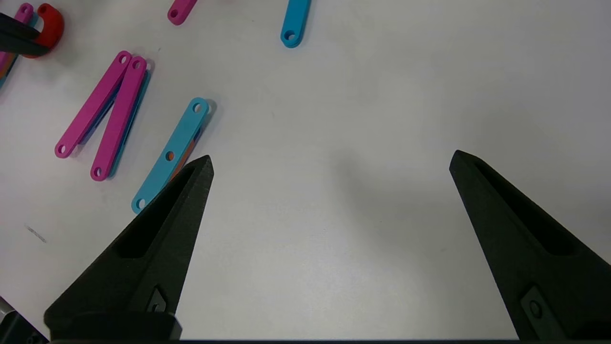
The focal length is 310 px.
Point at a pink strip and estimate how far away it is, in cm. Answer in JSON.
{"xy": [136, 68], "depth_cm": 30.5}
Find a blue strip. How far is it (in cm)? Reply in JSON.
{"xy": [194, 118], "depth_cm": 27.7}
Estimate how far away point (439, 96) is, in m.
0.236
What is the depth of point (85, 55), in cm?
34.6
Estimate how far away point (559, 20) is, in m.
0.223
